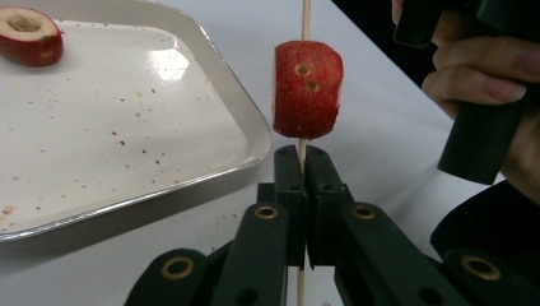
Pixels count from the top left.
In this photo, of the shallow white rectangular tray and the red cored fruit at 308,68, the more distant one is the shallow white rectangular tray.
